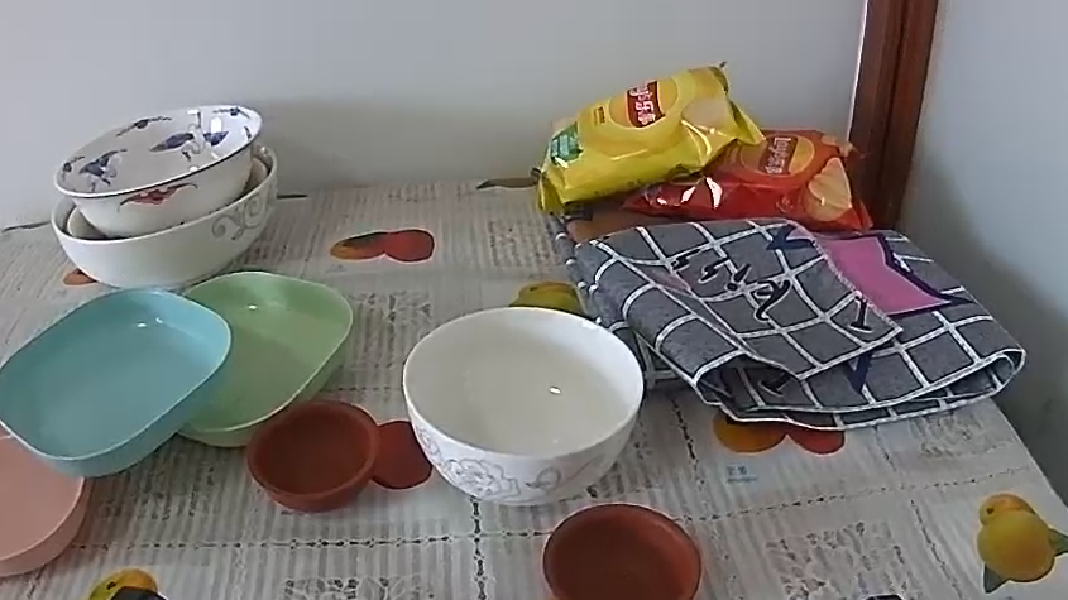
Which way across the photo must the green plate at (293,327) be dragged so that it reaches the grey checked cloth at (799,327)? Answer right or left.
Right.

Does the white bowl at (526,401) measure narrower than 5 cm? (Y/N)
N.

With the white bowl at (526,401) as the reference, is the green plate at (293,327) to its left or right in the image?
Left.

Picture the camera frozen in place: which way must the blue plate at (97,389) move to reach the horizontal centre of the image?
Right.

